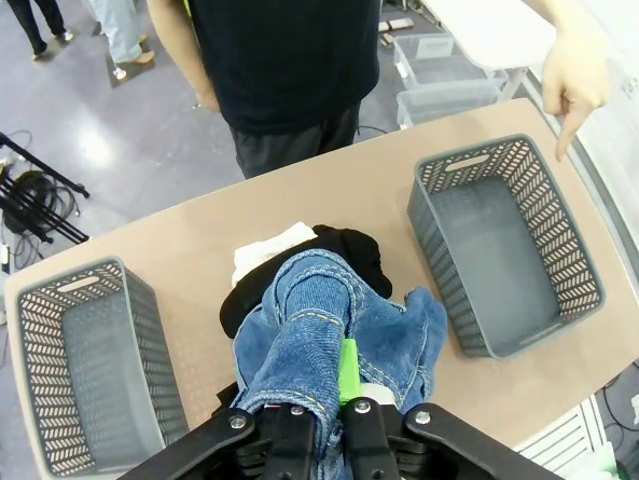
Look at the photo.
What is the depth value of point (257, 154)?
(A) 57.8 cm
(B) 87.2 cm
(B)
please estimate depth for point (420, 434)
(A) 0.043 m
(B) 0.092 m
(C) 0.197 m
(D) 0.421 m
(B)
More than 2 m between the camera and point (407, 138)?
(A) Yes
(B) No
(B)
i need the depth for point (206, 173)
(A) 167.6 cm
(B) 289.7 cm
(A)
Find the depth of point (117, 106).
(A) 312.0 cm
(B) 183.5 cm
(B)
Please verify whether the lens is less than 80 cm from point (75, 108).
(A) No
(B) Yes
(A)
